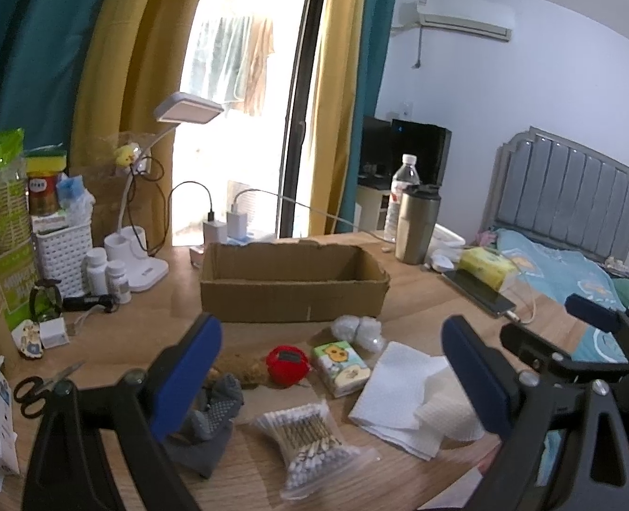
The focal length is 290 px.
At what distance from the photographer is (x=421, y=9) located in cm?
157.9

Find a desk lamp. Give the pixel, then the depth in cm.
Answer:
(146, 274), 42.8 cm

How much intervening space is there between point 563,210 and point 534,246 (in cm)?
61.5

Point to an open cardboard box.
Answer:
(294, 282)

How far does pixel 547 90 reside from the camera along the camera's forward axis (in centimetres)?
140.8

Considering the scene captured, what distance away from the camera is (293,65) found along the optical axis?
47.56 inches

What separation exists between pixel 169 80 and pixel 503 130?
7.465 ft

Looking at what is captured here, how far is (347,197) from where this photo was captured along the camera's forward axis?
1.35 metres

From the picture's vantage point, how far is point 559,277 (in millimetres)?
1152

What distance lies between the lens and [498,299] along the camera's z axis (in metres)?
0.46

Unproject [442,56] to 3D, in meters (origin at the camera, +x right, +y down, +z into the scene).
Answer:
(1.034, -1.627, 1.765)

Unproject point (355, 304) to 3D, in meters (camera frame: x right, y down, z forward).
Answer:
(0.056, 0.069, 0.394)

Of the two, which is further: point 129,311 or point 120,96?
point 120,96

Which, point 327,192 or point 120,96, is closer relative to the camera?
point 120,96

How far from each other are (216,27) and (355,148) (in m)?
1.26

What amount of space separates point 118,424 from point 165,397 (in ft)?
0.06

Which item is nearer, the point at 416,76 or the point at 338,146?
the point at 338,146

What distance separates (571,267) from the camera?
4.332ft

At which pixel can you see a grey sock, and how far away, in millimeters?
(209,425), 201 millimeters

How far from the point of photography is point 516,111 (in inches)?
64.04
